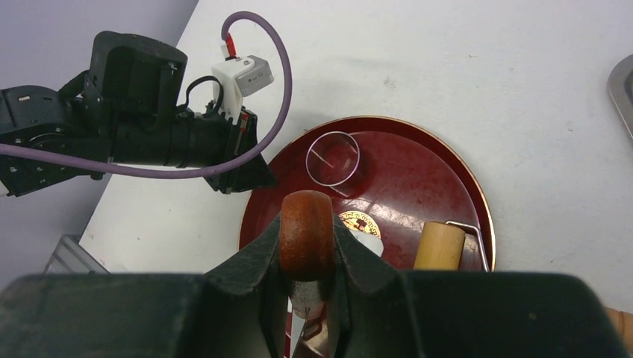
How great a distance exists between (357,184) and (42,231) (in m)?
0.633

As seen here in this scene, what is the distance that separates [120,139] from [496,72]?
0.406 metres

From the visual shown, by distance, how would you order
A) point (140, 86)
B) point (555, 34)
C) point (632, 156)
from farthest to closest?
point (555, 34)
point (632, 156)
point (140, 86)

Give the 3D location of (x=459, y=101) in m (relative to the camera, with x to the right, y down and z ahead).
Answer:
(0.174, -0.092, 0.386)

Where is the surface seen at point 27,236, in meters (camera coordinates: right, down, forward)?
(-0.545, 0.109, 0.608)

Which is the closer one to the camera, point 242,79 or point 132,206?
point 242,79

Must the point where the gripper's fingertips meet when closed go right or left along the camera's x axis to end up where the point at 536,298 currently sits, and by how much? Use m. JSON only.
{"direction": "right", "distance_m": 0.025}

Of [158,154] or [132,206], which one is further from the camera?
[132,206]

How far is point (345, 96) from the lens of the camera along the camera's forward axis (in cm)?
45.7

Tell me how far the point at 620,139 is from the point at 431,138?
172 mm

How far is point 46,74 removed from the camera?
0.555 m

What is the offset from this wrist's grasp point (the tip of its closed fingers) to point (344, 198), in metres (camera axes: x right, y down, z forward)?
(0.041, 0.007, 0.262)

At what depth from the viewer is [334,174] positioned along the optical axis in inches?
16.75

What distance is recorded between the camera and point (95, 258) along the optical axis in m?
0.601

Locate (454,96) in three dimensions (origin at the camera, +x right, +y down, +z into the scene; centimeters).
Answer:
(16.9, -9.9, 39.0)

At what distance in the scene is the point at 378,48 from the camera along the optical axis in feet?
1.498

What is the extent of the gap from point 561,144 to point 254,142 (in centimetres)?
32.8

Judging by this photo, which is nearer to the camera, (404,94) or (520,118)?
(520,118)

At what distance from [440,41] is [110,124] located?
0.390 m

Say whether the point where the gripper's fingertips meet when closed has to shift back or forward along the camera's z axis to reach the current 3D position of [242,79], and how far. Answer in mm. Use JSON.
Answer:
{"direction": "forward", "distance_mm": 180}

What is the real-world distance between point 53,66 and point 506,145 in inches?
28.19

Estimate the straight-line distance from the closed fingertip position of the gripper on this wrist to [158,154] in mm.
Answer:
228

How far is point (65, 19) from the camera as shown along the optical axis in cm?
55.4

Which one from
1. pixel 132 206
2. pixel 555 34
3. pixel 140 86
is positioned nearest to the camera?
pixel 140 86

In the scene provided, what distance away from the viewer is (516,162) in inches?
13.44

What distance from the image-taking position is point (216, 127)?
1.152ft

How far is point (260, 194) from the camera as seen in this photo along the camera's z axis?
1.509 ft
